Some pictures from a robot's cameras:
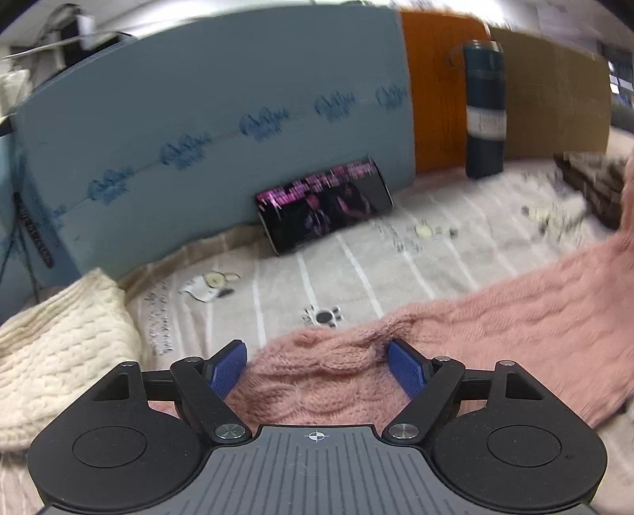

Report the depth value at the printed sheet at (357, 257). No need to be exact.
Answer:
Depth: 0.28m.
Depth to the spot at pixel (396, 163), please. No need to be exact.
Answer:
The depth is 0.38m.
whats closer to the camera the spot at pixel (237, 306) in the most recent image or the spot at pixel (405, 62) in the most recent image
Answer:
That's the spot at pixel (237, 306) in the most recent image.
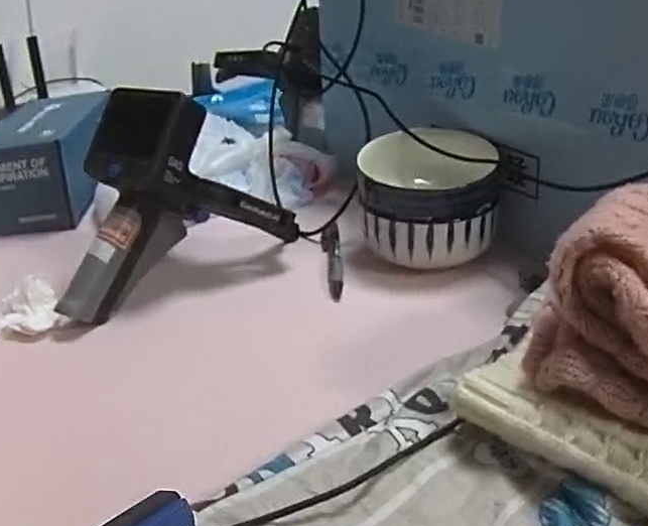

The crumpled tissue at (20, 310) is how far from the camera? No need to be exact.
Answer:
The crumpled tissue at (20, 310) sits about 0.56m away.
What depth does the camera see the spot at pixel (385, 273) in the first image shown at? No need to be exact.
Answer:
Approximately 0.25m.
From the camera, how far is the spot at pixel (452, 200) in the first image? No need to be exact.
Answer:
Its depth is about 0.36m.
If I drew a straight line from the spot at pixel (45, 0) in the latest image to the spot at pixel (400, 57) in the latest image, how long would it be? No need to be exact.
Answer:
That's roughly 1.50m.
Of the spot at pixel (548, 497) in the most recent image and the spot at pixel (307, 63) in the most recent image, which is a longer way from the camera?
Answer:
The spot at pixel (307, 63) in the most recent image is farther.
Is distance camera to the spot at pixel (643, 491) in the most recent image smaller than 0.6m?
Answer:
Yes
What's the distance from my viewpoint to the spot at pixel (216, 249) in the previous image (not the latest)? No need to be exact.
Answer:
Roughly 0.32m.
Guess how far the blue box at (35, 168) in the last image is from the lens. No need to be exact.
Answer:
Roughly 0.70m.
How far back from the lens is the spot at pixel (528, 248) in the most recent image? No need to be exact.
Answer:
Roughly 0.59m.
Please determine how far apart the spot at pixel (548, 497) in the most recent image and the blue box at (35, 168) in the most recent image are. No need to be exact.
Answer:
approx 0.57m
